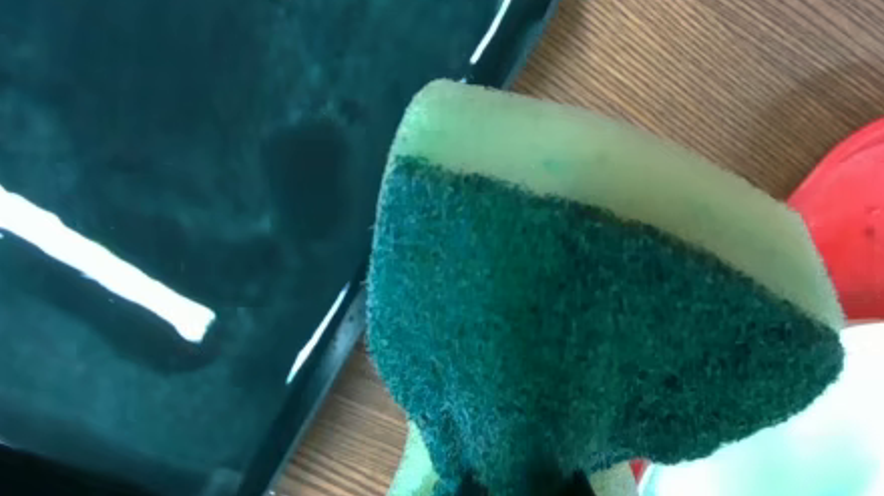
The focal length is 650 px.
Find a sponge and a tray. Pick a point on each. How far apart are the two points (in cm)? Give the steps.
Sponge: at (609, 318), depth ≈ 7.9 cm
Tray: at (157, 85), depth ≈ 20.6 cm
Offset across the image ≈ 14.3 cm
Depth offset = 20.6 − 7.9 = 12.7 cm
Total distance = √(offset across the image² + depth offset²) = √(14.3² + 12.7²) = 19.1 cm
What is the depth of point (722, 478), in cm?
27.8
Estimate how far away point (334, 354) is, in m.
0.240
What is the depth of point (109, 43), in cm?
20.0
